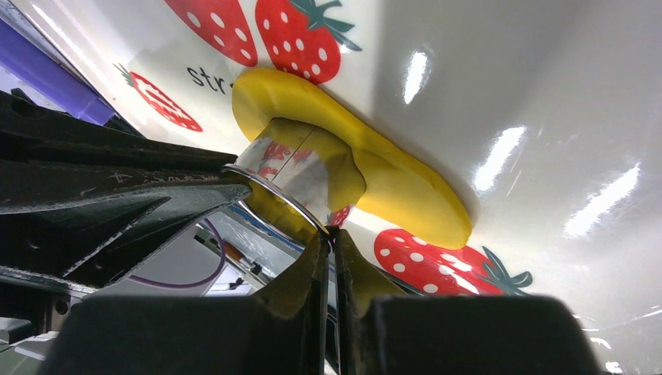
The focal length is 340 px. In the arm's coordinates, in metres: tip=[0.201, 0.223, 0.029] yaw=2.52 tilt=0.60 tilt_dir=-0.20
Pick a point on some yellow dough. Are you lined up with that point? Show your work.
Yellow dough: at (410, 197)
Going straight down, the gripper lands at: (349, 206)
Offset right in the picture ≈ 0.023 m
Offset up in the picture ≈ 0.021 m
Picture right, in the arm's axes = (cos(yaw), sin(yaw)) = (cos(2.52), sin(2.52)) = (-0.813, 0.582)
Picture up, in the arm's axes = (-sin(yaw), cos(yaw)) = (-0.582, -0.813)
Move = offset right × picture right + offset up × picture up = 0.023 × (-0.813, 0.582) + 0.021 × (-0.582, -0.813) = (-0.031, -0.004) m
Target = tip + move = (0.201, 0.223) + (-0.031, -0.004) = (0.170, 0.219) m
Length of the move = √((-0.031)² + (-0.004)²) = 0.031 m
Lined up (within 0.02 m)? 0.031 ≥ 0.02, so no
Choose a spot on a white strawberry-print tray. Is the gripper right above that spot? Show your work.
White strawberry-print tray: at (507, 87)
Going straight down, the gripper lands at: (349, 206)
Offset right in the picture ≈ 0.033 m
Offset up in the picture ≈ 0.083 m
Picture right, in the arm's axes = (cos(yaw), sin(yaw)) = (cos(2.52), sin(2.52)) = (-0.813, 0.582)
Picture up, in the arm's axes = (-sin(yaw), cos(yaw)) = (-0.582, -0.813)
Move = offset right × picture right + offset up × picture up = 0.033 × (-0.813, 0.582) + 0.083 × (-0.582, -0.813) = (-0.075, -0.048) m
Target = tip + move = (0.201, 0.223) + (-0.075, -0.048) = (0.126, 0.175) m
Length of the move = √((-0.075)² + (-0.048)²) = 0.089 m
Lined up (within 0.02 m)? 0.089 ≥ 0.02, so no
